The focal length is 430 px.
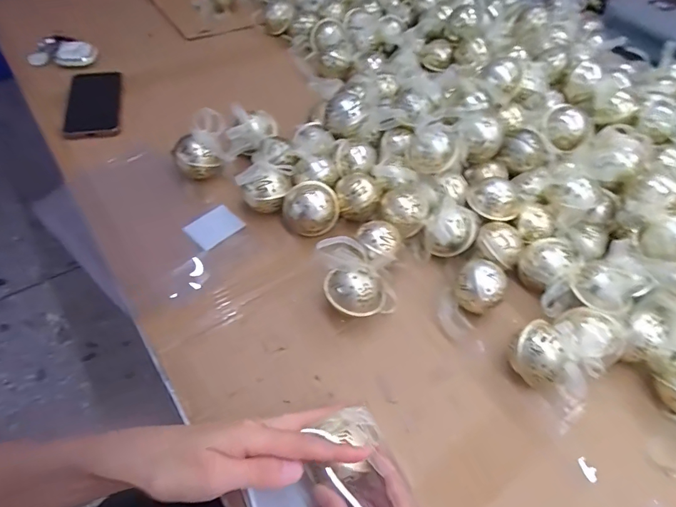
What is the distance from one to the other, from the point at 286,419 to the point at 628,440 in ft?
1.036

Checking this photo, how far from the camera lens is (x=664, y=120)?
0.566 m

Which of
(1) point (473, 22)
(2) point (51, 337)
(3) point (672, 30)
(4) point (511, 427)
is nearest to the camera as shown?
(4) point (511, 427)

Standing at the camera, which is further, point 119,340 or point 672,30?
point 119,340

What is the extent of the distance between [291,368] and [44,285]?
1.234m

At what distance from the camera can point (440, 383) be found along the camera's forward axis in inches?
16.44

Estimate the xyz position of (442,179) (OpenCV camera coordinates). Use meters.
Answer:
(0.123, -0.087, 0.510)

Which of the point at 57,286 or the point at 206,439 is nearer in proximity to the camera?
the point at 206,439

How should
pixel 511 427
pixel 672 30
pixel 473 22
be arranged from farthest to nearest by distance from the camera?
pixel 672 30 → pixel 473 22 → pixel 511 427

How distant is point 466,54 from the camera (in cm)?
64.4

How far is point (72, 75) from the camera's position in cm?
68.6

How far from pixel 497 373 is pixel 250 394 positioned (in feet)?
0.782

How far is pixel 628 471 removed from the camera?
38.1cm

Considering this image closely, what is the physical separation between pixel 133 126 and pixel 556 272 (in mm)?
753

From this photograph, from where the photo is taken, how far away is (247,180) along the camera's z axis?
477 millimetres

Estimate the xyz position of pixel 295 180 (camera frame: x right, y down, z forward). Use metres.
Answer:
(-0.050, -0.086, 0.507)

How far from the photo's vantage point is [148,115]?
0.781m

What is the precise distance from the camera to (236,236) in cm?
49.8

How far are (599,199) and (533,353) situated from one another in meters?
0.214

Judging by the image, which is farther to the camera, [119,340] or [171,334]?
[119,340]

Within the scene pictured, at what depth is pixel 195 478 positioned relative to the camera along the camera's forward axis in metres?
0.276

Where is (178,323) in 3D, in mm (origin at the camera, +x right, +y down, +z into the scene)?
(-159, 70, 429)

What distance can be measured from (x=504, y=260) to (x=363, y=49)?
0.455 metres
